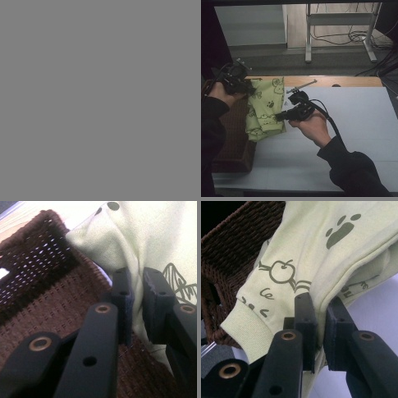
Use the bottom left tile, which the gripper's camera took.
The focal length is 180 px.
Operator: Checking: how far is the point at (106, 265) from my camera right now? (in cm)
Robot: 11.7
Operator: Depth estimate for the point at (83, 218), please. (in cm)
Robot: 33.7
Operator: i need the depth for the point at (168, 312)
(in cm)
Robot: 8.0
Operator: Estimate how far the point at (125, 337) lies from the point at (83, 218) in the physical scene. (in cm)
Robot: 30.5
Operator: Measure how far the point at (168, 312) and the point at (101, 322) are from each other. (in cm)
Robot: 3.3
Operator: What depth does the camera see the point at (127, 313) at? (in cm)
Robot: 8.4
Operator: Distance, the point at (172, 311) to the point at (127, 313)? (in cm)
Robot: 2.1
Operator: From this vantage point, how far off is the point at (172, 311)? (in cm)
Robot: 7.5
